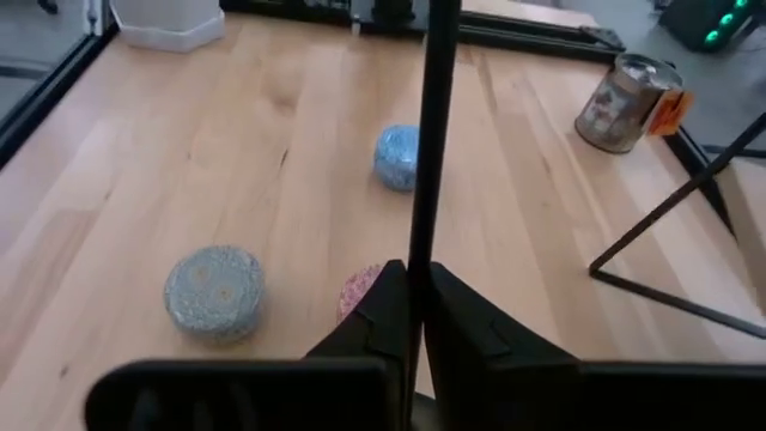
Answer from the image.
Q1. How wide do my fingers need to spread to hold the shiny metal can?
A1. 6.4 cm or so.

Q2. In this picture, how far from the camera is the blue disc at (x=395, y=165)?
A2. 35.6 cm or so.

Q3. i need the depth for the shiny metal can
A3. Roughly 44.4 cm.

